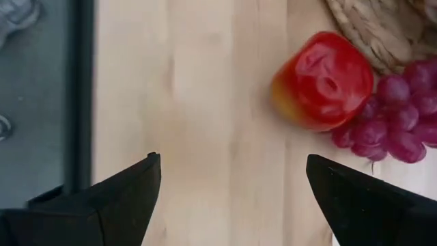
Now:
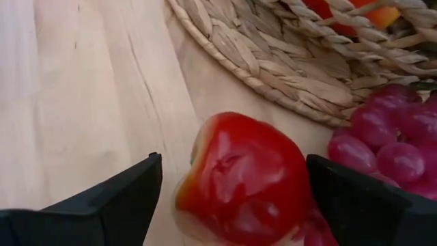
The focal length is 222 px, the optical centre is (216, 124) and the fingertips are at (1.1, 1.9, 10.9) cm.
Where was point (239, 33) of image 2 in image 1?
out of view
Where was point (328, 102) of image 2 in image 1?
[391, 55]
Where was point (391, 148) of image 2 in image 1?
[424, 92]
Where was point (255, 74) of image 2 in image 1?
[346, 12]
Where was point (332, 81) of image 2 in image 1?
[403, 39]
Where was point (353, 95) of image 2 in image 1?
[412, 56]
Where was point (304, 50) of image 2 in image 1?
[395, 5]
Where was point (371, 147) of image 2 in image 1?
[411, 89]
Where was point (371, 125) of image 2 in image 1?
[419, 75]
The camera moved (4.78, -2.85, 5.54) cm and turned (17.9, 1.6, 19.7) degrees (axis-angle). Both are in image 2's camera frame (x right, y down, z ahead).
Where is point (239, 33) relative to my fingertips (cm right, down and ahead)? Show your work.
Match in image 1: out of view, so can't triangulate
Depth by eye ≈ 16.1 cm
Right of the camera = (x - centre x) * depth / focal length = (239 - 216) * 16.1 / 222 = 1.7 cm
Down from the camera = (y - centre y) * depth / focal length = (33 - 124) * 16.1 / 222 = -6.6 cm
From the fingertips = (right, down, depth) - fingertips = (1.7, -6.6, 16.1) - (1.1, 1.9, 10.9) = (0.6, -8.5, 5.2) cm
Between the fingers? no
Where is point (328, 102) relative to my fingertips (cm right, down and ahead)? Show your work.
Match in image 1: (391, 55)
Lens distortion: small
Without the rotation = (391, 55) rotated by (-17.9, -1.6, -19.7) degrees = (349, 78)
Disparity in y = 78 - 102 = -24 px
Pixels from centre = 78 - 124 = -46 px
Depth = (focal length * move down - pixels from centre * move ahead) / disparity = (222 * (-2.85) - (-46) * 5.54) / (-24) = (-632.7 - (-254.84)) / (-24) = -377.86 / (-24) = 15.7 cm
Right of the camera = (x - centre x) * depth / focal length = (328 - 216) * 15.7 / 222 = 7.9 cm
Down from the camera = (y - centre y) * depth / focal length = (102 - 124) * 15.7 / 222 = -1.6 cm
From the fingertips = (right, down, depth) - fingertips = (7.9, -1.6, 15.7) - (1.1, 1.9, 10.9) = (6.8, -3.5, 4.8) cm
Between the fingers? no
